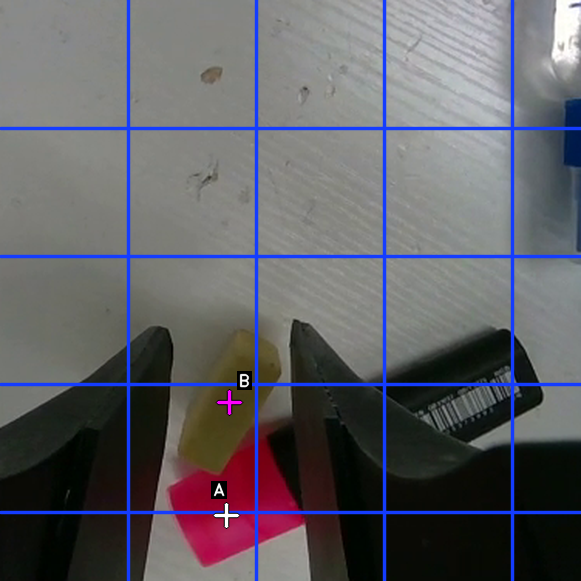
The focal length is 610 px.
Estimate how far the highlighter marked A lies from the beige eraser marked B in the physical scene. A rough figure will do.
The highlighter marked A lies at a distance from the beige eraser marked B of about 3 centimetres.

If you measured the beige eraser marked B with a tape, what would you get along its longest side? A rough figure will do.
In real life, the beige eraser marked B is about 4 centimetres long.

